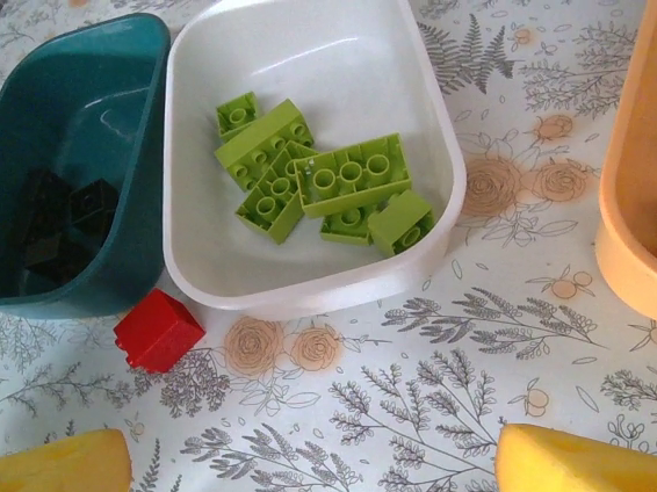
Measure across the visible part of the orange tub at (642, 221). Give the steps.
True span ≈ 12.4 cm
Edge pixels: (635, 44), (635, 310)
Apparent span = 310 - 44 = 266 px
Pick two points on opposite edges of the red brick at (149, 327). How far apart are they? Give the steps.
True span ≈ 4.3 cm
Edge pixels: (132, 309), (179, 358)
Apparent span = sqrt((179 - 132)^2 + (358 - 309)^2) = 68 px
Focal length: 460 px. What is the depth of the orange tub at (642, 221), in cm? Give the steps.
Distance from the camera = focal length * true span / apparent span = 460 * 12.4 / 266 = 21.4 cm
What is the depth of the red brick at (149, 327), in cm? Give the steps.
Distance from the camera = focal length * true span / apparent span = 460 * 4.3 / 68 = 29.1 cm
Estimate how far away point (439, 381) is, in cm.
24.1
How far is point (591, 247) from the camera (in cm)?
24.3
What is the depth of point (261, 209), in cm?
29.9
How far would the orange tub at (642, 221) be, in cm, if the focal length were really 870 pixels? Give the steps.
Distance from the camera = focal length * true span / apparent span = 870 * 12.4 / 266 = 40.6 cm
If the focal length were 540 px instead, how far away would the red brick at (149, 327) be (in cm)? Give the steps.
Distance from the camera = focal length * true span / apparent span = 540 * 4.3 / 68 = 34.1 cm
